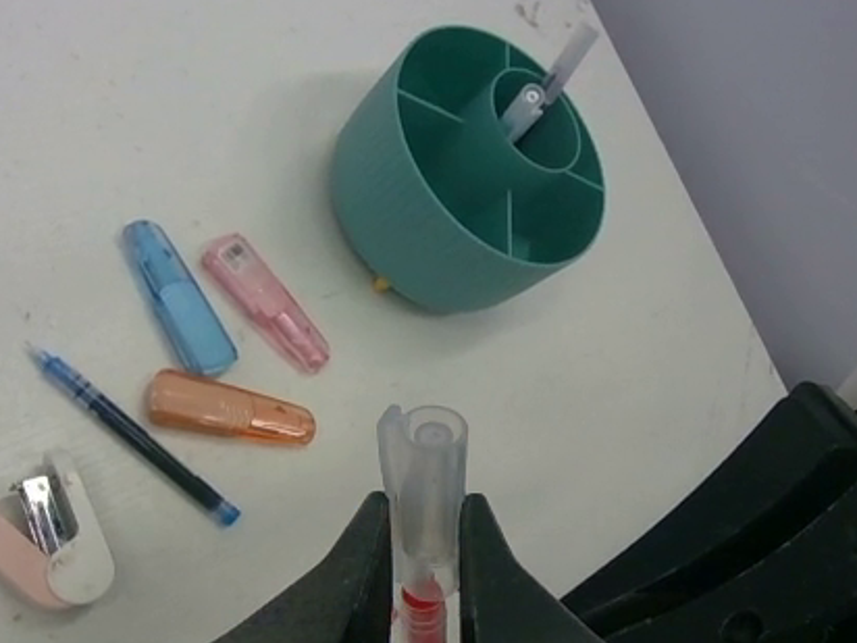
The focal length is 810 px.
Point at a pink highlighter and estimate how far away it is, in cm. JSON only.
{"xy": [238, 269], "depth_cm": 42.2}
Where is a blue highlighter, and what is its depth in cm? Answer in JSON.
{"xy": [196, 336], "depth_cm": 39.8}
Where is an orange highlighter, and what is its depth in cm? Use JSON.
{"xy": [200, 404], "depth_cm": 39.0}
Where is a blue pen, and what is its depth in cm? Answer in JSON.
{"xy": [113, 419], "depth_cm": 37.0}
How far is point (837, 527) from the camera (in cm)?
17.3
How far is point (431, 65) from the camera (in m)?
0.457
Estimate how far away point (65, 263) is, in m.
0.384
